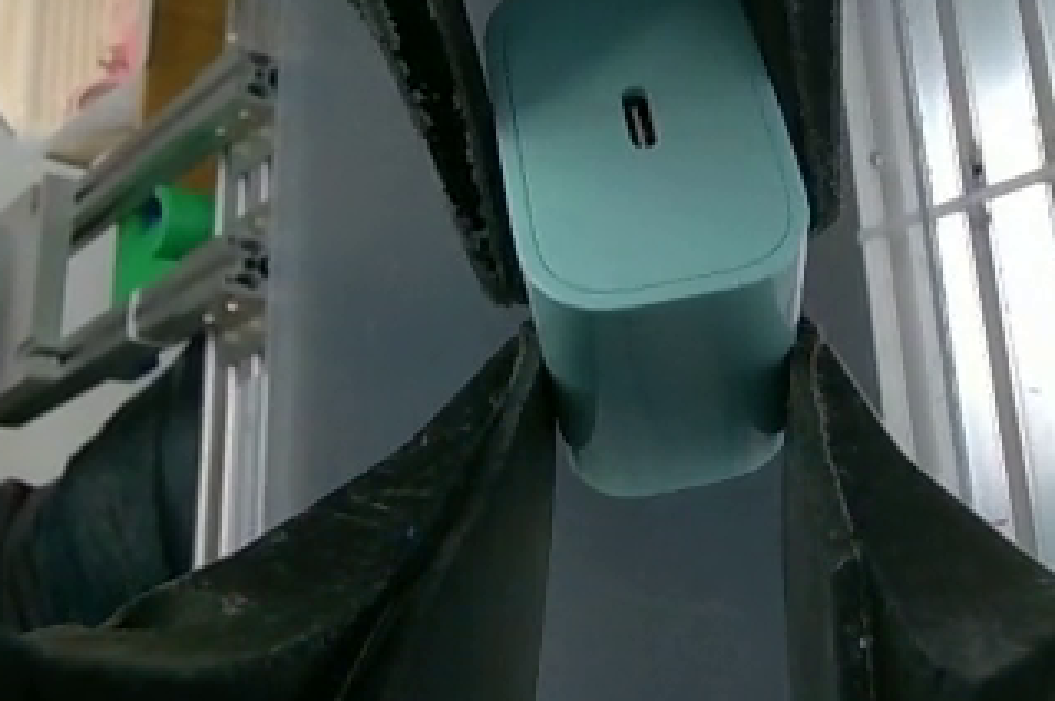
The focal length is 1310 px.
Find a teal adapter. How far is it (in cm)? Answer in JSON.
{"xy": [659, 206], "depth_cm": 12.2}
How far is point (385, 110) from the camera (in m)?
0.683
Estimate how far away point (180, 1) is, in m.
1.093
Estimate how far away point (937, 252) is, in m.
0.410
